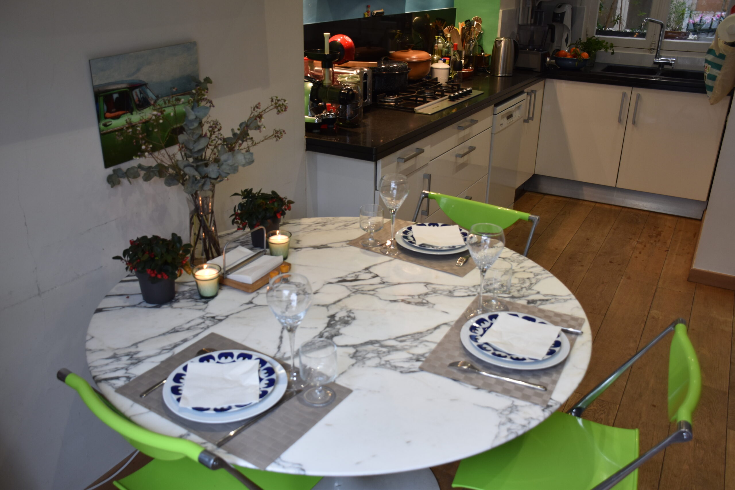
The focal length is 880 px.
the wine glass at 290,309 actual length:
0.25 m.
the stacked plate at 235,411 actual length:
0.26 m.
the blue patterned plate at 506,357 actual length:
0.24 m.
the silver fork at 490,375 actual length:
0.22 m.
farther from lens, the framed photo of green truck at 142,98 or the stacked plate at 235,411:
The framed photo of green truck.
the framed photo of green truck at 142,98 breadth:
0.39 m.
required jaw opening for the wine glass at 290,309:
0.08 m.
